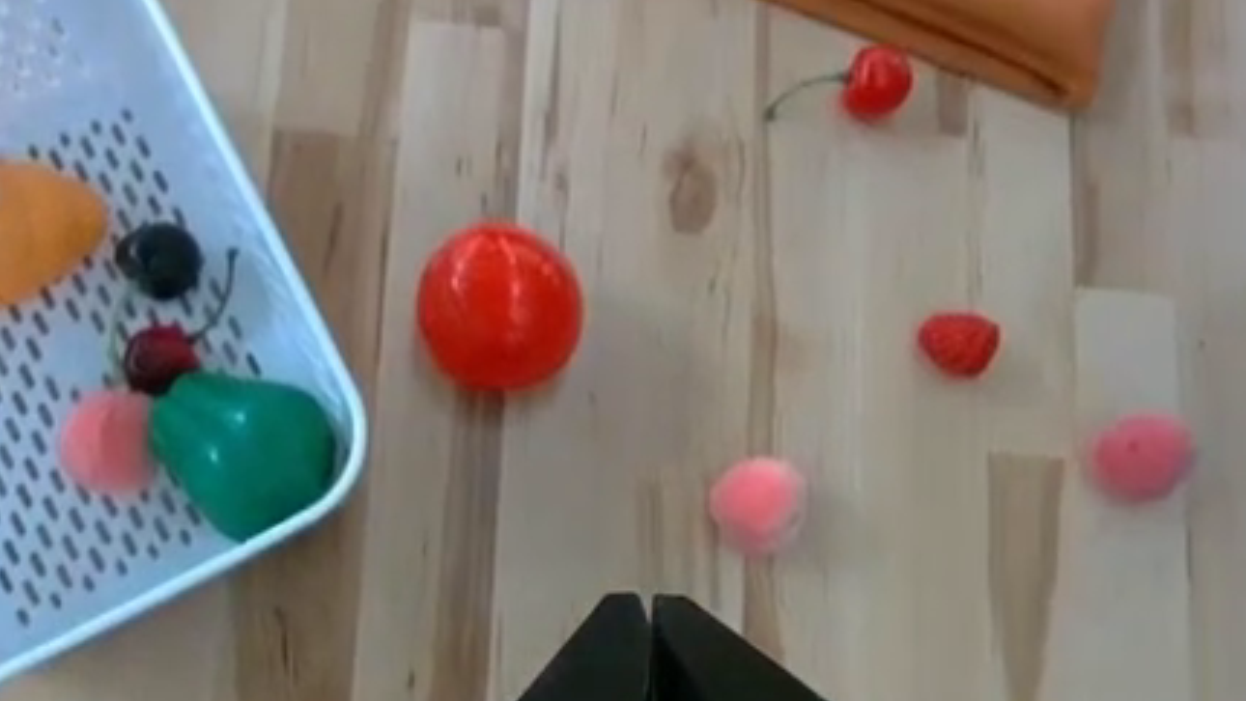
> Would shoving the pink ball @ (x=1146, y=444) rightward bring it closer to the middle of the picture?
No
> If this photo were cut into a left photo and a right photo, which one, right or left, would the pink ball @ (x=1146, y=444) mostly fit into?
Right
